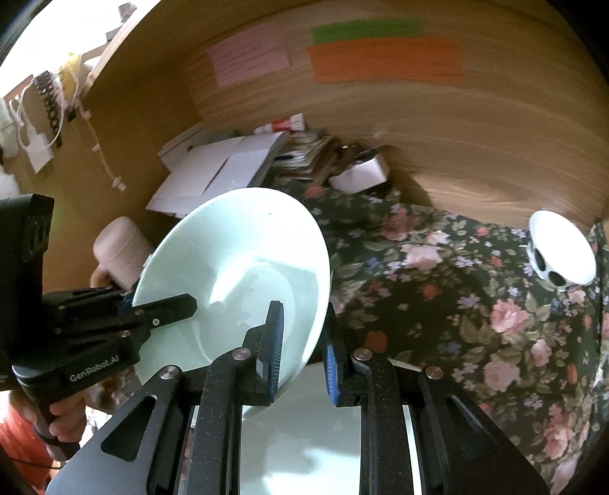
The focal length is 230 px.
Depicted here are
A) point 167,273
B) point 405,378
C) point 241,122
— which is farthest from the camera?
point 241,122

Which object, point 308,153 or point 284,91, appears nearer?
point 308,153

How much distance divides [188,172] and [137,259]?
0.148 meters

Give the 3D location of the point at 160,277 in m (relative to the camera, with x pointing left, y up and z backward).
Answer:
(0.107, -0.020, -0.157)

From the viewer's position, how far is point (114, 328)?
0.330 feet

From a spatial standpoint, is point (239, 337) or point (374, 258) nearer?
point (239, 337)

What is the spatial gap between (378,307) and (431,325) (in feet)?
0.207

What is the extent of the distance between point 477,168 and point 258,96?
35.5 centimetres

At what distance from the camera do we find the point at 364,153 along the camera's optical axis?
10.92 inches

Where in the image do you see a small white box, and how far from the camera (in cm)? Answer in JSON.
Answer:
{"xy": [362, 173], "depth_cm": 27.6}

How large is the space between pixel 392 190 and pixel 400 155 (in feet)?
0.192

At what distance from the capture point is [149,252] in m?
0.296

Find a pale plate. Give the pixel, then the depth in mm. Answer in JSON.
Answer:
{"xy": [304, 438], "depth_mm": 159}

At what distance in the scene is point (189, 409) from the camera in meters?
0.062

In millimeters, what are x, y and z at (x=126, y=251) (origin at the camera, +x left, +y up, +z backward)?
(235, 0, -257)

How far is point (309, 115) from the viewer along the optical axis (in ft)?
1.034

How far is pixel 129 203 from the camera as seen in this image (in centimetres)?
30.0

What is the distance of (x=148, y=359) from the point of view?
0.396 ft

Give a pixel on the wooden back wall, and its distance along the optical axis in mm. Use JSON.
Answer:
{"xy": [475, 151], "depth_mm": 232}

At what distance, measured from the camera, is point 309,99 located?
11.61 inches
